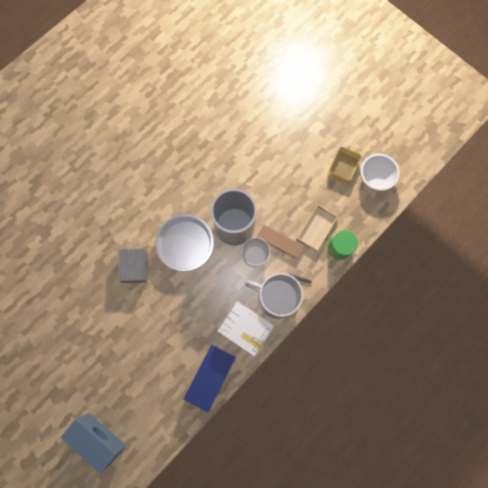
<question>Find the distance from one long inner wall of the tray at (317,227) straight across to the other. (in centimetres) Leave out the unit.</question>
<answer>5.1</answer>
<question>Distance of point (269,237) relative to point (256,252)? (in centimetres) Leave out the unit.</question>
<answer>4.6</answer>
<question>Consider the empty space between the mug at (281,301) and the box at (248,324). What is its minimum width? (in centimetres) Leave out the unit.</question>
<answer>1.6</answer>
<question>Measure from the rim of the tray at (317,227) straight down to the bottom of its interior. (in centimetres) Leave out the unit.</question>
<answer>1.5</answer>
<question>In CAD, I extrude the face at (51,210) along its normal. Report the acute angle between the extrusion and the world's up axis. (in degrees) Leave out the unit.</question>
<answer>0</answer>
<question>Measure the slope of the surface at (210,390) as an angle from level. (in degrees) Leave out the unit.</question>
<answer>0</answer>
